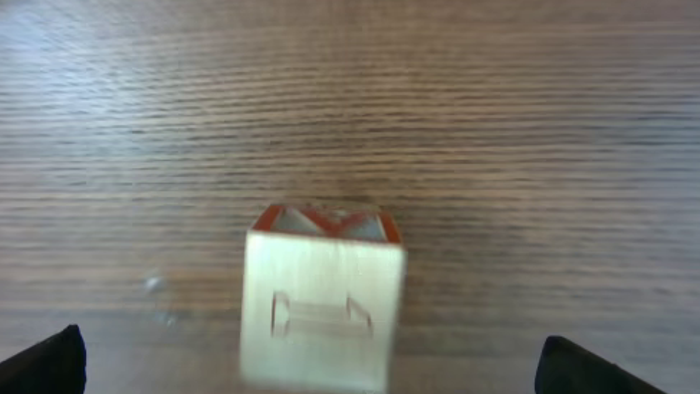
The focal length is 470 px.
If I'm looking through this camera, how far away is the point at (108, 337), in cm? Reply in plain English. 15.4 cm, roughly.
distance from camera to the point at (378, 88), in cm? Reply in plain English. The depth is 13.9 cm.
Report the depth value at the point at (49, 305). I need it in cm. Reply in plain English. 15.2 cm.
